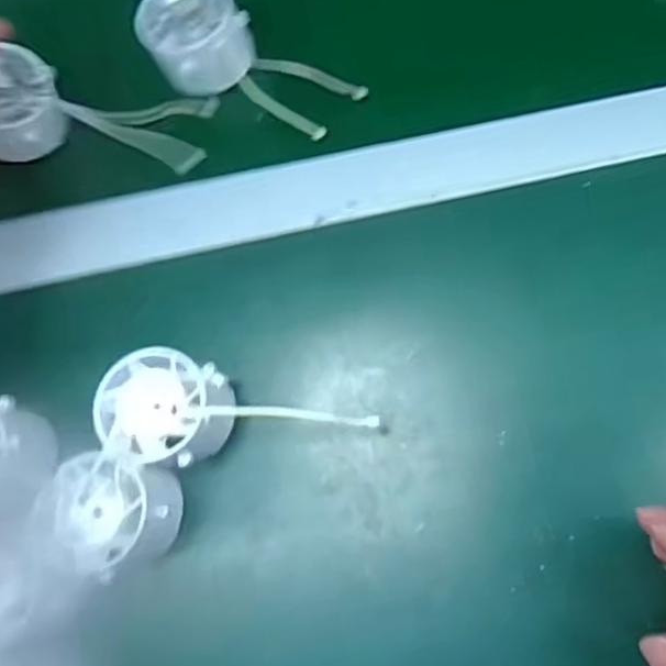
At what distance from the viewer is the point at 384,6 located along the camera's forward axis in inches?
19.28

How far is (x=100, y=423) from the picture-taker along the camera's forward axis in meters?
0.319

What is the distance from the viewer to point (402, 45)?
48.9 centimetres

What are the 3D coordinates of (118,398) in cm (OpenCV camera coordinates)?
(-8.9, 2.9, 32.2)

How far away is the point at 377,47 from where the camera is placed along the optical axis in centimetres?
49.4

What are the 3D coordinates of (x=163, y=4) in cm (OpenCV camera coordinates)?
(-8.2, -17.2, 37.6)

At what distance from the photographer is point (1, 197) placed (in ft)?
1.419

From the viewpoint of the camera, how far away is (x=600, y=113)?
1.172 feet

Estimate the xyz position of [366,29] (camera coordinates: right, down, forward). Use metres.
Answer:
(0.031, -0.222, 0.495)

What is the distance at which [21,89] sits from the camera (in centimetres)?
38.3

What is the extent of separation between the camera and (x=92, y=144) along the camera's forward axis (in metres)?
0.437

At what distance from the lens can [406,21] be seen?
1.596 ft
